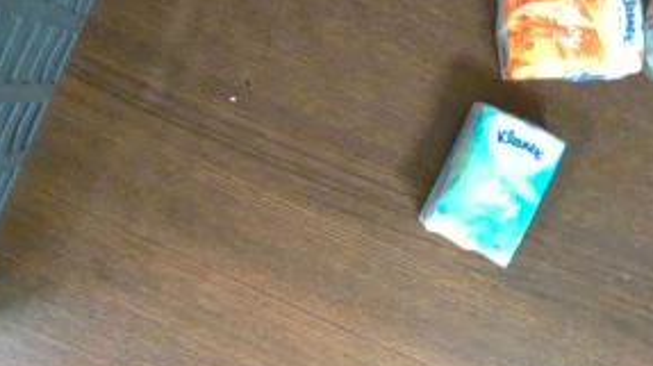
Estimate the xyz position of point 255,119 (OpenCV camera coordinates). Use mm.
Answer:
(-40, -36, 417)

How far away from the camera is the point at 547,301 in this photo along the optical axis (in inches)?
16.77

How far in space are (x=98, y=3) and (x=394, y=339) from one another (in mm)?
253

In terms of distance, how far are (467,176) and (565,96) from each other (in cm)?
8.2

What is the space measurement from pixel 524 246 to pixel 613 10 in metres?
0.140

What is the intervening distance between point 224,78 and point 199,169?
5.3cm

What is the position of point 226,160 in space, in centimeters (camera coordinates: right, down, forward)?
(-5.6, -1.3, 41.9)

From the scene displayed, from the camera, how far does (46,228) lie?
0.422 meters

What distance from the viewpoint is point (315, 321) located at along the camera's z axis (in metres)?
0.427

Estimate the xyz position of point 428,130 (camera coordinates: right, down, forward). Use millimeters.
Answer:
(58, -30, 418)

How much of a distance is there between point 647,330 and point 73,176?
341 mm

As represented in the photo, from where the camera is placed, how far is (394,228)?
0.422 m

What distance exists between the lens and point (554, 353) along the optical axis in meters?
0.428

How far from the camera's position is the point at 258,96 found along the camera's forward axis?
16.39 inches

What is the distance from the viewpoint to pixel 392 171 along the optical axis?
420 mm

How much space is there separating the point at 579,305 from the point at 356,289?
129 millimetres

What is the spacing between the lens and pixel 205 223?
0.422 meters

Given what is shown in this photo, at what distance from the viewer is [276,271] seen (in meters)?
0.425
